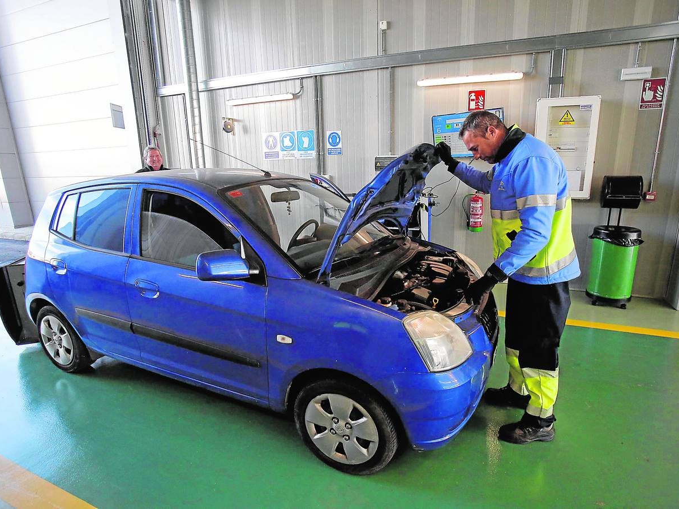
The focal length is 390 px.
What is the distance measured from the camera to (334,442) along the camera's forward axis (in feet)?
6.45

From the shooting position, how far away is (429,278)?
2.43 m

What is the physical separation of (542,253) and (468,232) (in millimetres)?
3184

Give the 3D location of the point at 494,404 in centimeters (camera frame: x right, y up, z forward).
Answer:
(103, -100, 253)

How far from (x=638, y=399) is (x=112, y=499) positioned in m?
3.14

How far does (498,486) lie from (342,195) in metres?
2.10

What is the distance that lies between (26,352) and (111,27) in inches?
237

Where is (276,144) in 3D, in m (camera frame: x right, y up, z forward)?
(-0.98, 1.72, 6.07)

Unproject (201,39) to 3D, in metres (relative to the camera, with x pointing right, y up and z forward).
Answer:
(-2.18, 3.41, 6.20)

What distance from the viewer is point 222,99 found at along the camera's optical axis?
20.7 ft

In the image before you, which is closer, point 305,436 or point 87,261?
point 305,436

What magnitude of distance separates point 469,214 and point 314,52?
315 cm

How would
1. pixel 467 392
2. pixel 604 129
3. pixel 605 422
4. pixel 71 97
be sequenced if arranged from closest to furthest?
pixel 467 392 → pixel 605 422 → pixel 604 129 → pixel 71 97

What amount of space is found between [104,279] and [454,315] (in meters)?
2.14

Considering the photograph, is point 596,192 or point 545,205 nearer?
point 545,205

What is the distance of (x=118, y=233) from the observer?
2480 millimetres

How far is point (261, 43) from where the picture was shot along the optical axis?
5802mm

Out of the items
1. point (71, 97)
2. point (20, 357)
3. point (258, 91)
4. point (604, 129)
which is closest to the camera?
point (20, 357)

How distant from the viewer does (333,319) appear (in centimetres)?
177

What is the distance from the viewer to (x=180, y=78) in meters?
6.64

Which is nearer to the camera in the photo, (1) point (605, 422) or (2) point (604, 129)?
(1) point (605, 422)

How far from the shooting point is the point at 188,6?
5.98m

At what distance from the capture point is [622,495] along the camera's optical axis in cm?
177
